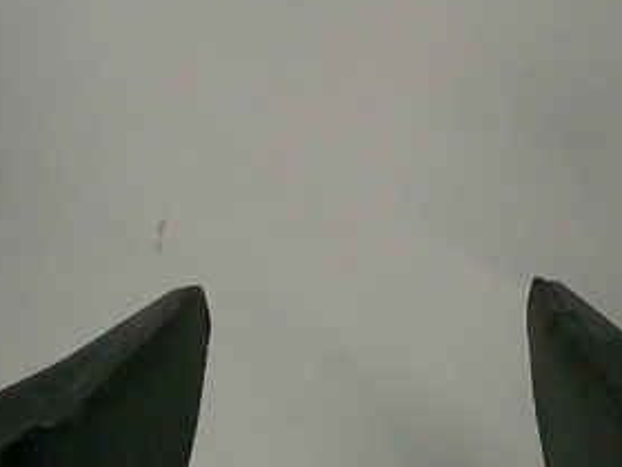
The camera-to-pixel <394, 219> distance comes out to 26.3cm.
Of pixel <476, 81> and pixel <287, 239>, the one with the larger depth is pixel <287, 239>.
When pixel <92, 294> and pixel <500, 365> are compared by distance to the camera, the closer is pixel <500, 365>.
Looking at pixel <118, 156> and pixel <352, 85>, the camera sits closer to pixel <352, 85>.
